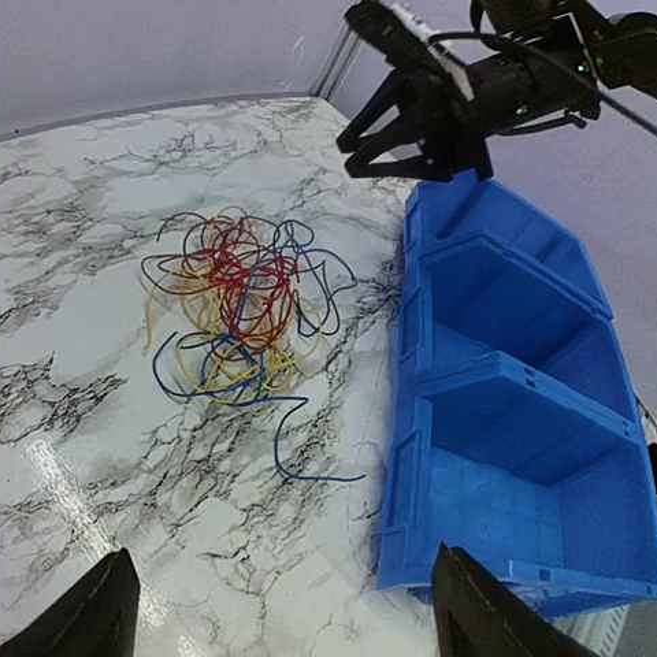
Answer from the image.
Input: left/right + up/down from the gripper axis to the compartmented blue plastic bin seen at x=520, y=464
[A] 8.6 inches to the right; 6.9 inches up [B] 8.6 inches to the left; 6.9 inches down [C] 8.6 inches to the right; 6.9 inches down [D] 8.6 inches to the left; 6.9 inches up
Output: [C] 8.6 inches to the right; 6.9 inches down
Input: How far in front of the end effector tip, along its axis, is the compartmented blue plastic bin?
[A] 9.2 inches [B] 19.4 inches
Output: [A] 9.2 inches
